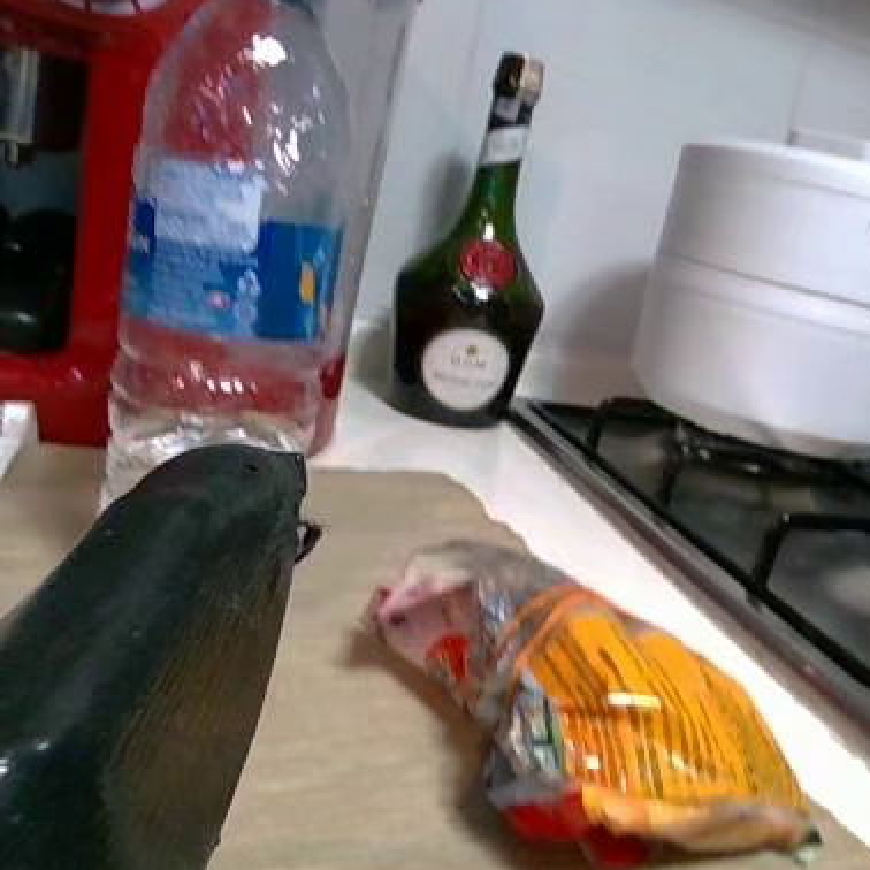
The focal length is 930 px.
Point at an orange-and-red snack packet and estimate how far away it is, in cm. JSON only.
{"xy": [599, 712], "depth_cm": 23.1}
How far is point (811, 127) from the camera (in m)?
0.82
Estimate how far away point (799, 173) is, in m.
0.55
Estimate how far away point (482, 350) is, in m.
0.61
